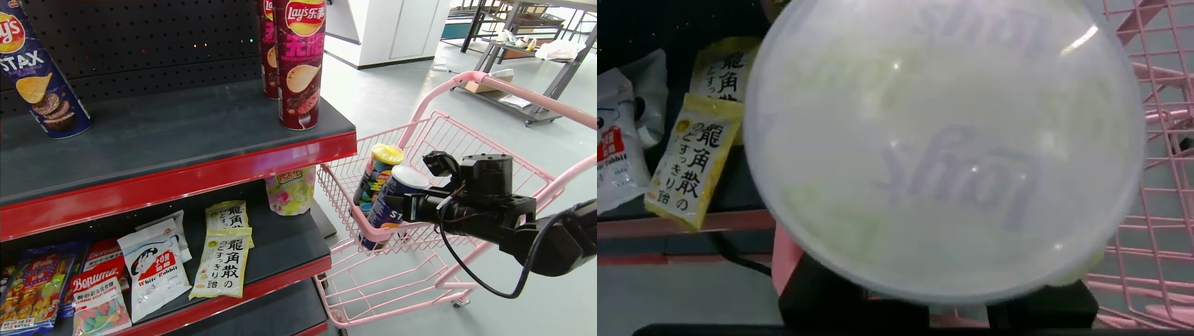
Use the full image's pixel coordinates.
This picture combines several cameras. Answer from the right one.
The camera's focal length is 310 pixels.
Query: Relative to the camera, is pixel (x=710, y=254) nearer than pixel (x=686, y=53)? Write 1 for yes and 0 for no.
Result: 0
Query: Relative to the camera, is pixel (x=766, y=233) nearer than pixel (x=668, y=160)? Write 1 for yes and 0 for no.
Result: 0
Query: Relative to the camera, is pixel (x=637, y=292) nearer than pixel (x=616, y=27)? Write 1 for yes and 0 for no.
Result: 0
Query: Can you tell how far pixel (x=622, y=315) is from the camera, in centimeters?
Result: The depth of pixel (x=622, y=315) is 107.5 cm.
